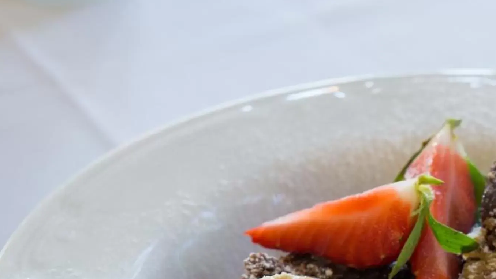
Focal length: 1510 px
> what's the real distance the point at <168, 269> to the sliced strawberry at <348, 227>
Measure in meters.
0.053m
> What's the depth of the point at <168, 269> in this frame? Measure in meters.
0.429m
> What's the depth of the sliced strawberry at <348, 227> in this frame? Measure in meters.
0.422m
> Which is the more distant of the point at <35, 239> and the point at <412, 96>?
The point at <412, 96>
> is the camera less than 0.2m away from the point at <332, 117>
No
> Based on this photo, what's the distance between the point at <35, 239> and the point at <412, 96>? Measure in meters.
0.136m
